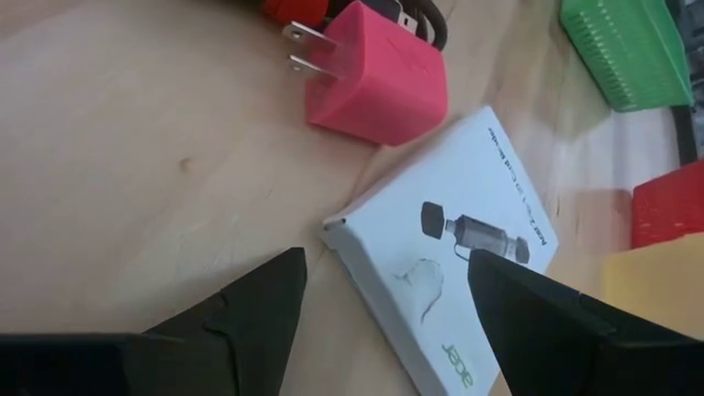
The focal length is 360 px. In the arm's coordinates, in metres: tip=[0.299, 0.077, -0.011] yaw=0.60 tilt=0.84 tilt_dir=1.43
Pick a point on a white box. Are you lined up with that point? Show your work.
White box: at (450, 281)
Where the gripper would land if it went straight down: (387, 261)
Gap right in the picture ≈ 0.025 m
Gap up in the picture ≈ -0.006 m
Picture right, in the arm's axes = (cos(yaw), sin(yaw)) = (cos(0.60), sin(0.60)) = (0.825, 0.565)
Picture up, in the arm's axes = (-sin(yaw), cos(yaw)) = (-0.565, 0.825)
Move = gap right * picture right + gap up * picture up = 0.025 * (0.825, 0.565) + (-0.006) * (-0.565, 0.825) = (0.024, 0.009) m
Goal = tip + move = (0.299, 0.077) + (0.024, 0.009) = (0.323, 0.086) m
Length of the move = sqrt(0.024^2 + 0.009^2) = 0.026 m
Lined up (within 0.02 m)? 0.026 >= 0.02, so no
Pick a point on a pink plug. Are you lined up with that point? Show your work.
Pink plug: at (374, 77)
Where the gripper would land if it went straight down: (387, 261)
Gap right in the picture ≈ -0.018 m
Gap up in the picture ≈ 0.048 m
Picture right, in the arm's axes = (cos(yaw), sin(yaw)) = (cos(0.60), sin(0.60)) = (0.825, 0.565)
Picture up, in the arm's axes = (-sin(yaw), cos(yaw)) = (-0.565, 0.825)
Move = gap right * picture right + gap up * picture up = -0.018 * (0.825, 0.565) + 0.048 * (-0.565, 0.825) = (-0.042, 0.029) m
Goal = tip + move = (0.299, 0.077) + (-0.042, 0.029) = (0.257, 0.106) m
Length of the move = sqrt((-0.042)^2 + 0.029^2) = 0.051 m
Lined up (within 0.02 m)? 0.051 >= 0.02, so no
